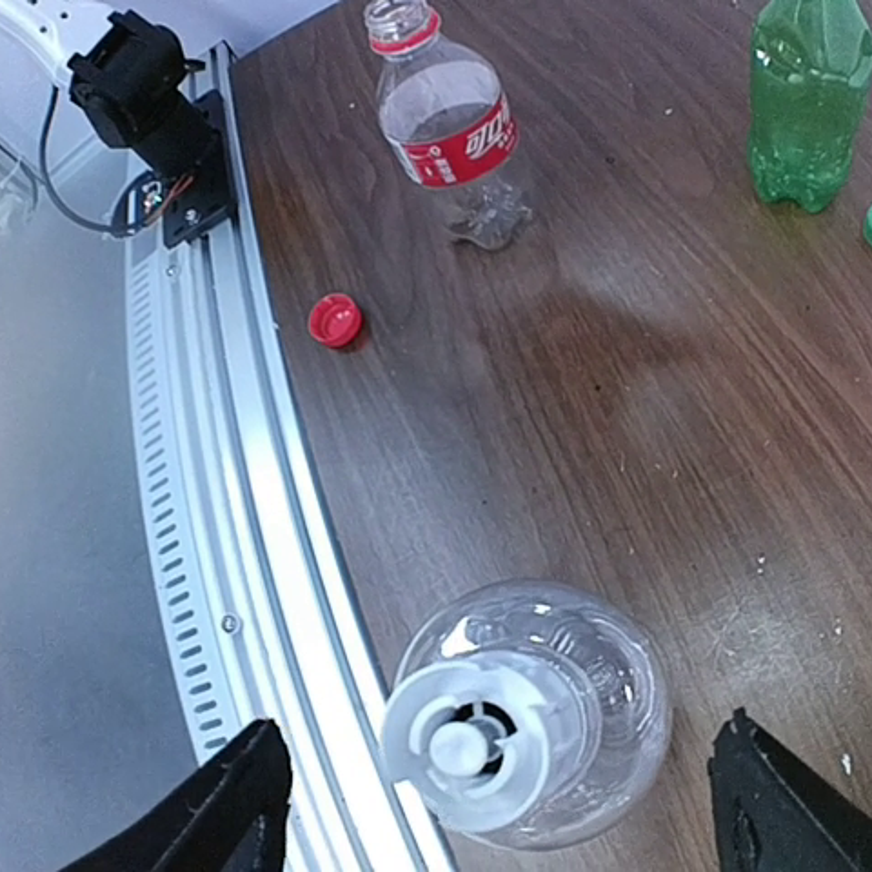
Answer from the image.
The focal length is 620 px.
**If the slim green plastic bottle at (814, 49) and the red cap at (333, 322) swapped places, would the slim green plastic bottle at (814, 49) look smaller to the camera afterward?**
yes

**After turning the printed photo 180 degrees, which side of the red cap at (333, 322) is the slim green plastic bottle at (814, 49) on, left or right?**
left

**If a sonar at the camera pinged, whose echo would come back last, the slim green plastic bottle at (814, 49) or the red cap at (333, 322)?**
the red cap

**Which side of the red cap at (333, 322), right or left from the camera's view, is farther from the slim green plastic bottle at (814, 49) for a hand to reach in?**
left

